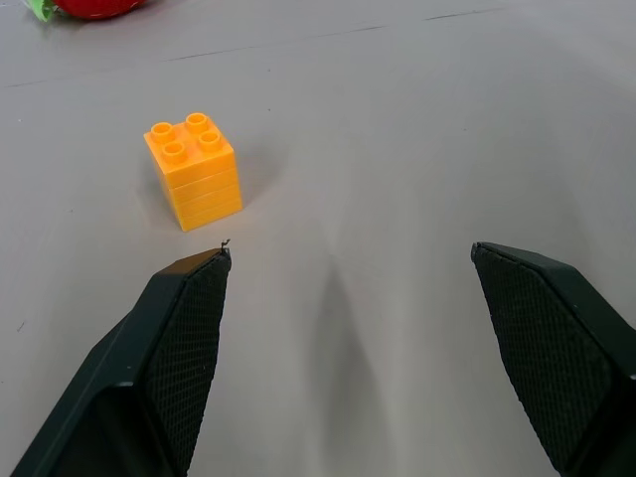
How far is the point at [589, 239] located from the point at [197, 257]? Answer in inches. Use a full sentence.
The segment joining the point at [589, 239] and the point at [197, 257] has a length of 7.5 in.

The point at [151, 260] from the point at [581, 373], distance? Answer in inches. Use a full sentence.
The point at [151, 260] and the point at [581, 373] sit about 6.7 in from each other.

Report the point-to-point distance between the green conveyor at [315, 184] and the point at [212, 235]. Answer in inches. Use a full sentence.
I don't see the green conveyor anywhere in the frame.

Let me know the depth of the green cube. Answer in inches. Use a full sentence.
I don't see any green cube in this image.

